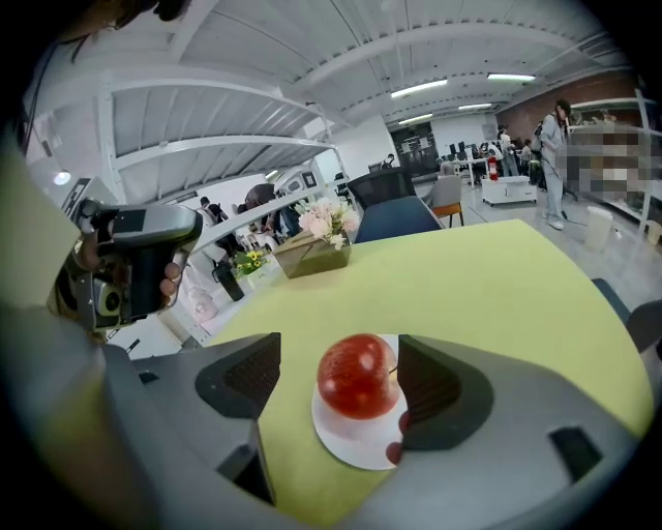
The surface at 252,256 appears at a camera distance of 79 cm.
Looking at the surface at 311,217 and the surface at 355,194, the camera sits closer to the surface at 311,217.
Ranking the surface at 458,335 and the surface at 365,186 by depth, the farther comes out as the surface at 365,186.
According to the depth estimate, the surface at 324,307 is 32 cm from the camera.
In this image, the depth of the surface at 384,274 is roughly 34 cm.
